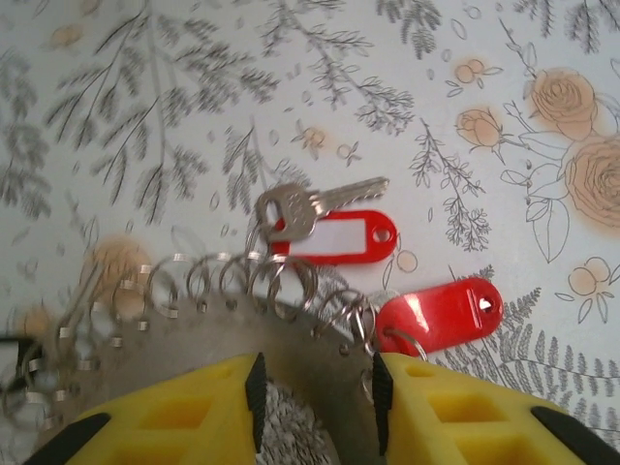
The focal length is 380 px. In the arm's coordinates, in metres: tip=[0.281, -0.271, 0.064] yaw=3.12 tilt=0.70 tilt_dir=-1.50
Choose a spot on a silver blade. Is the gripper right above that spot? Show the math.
Silver blade: at (355, 194)
Spot straight below the gripper: (330, 356)
Error right in the picture ≈ 0.012 m
Error up in the picture ≈ 0.063 m
Picture right, in the arm's axes = (cos(yaw), sin(yaw)) = (cos(3.12), sin(3.12)) = (-1.000, 0.022)
Picture up, in the arm's axes = (-sin(yaw), cos(yaw)) = (-0.022, -1.000)
Move = error right * picture right + error up * picture up = 0.012 * (-1.000, 0.022) + 0.063 * (-0.022, -1.000) = (-0.013, -0.063) m
Target = tip + move = (0.281, -0.271) + (-0.013, -0.063) = (0.268, -0.334) m
Length of the move = sqrt((-0.013)^2 + (-0.063)^2) = 0.064 m
Lined up (within 0.02 m)? 0.064 >= 0.02, so no
